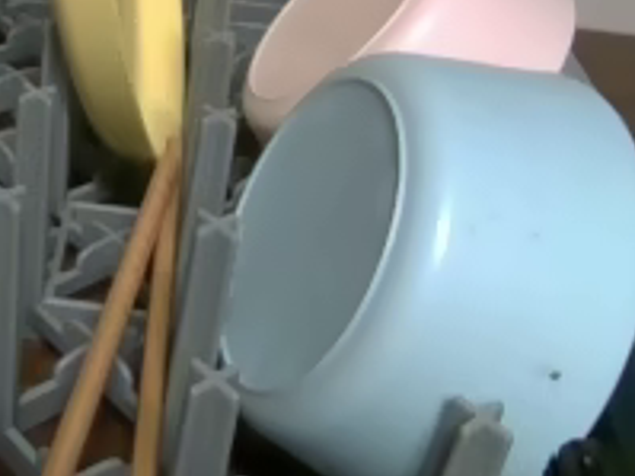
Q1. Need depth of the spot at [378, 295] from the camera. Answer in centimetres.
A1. Depth: 22.7 centimetres.

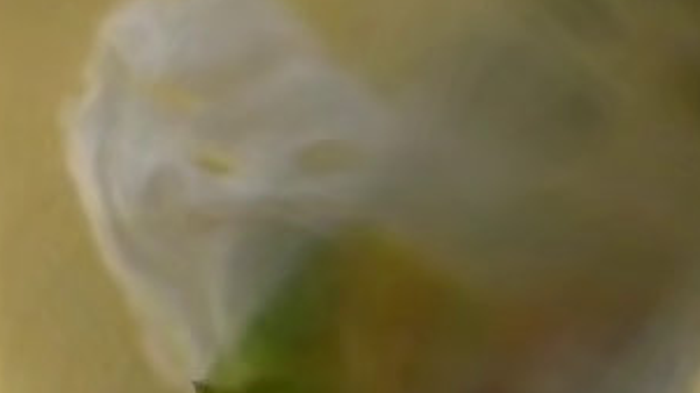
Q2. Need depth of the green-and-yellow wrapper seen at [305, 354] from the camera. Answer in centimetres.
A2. Depth: 9.6 centimetres.

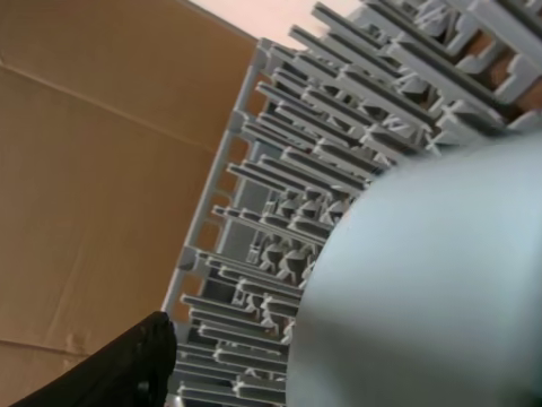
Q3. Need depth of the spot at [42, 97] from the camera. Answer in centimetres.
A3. Depth: 54.3 centimetres.

